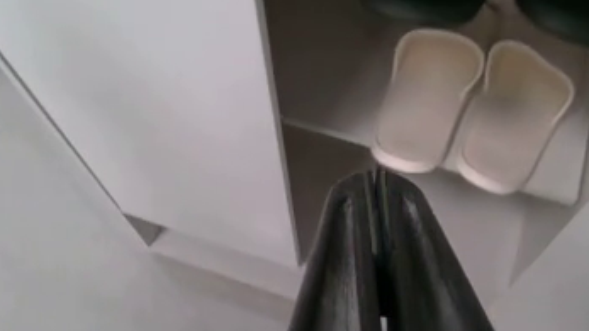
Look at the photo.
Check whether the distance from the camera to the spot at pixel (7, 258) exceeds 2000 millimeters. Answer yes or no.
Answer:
No.
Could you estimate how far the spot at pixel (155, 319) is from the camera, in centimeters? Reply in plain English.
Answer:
From where the picture was taken, the spot at pixel (155, 319) is about 88.3 centimeters away.
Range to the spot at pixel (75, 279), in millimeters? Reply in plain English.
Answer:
The spot at pixel (75, 279) has a depth from the camera of 934 millimeters.
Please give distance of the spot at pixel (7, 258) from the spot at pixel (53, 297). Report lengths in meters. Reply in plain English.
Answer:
Measured point to point, the spot at pixel (7, 258) and the spot at pixel (53, 297) are 0.120 meters apart.
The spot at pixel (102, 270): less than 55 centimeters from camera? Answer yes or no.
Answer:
No.
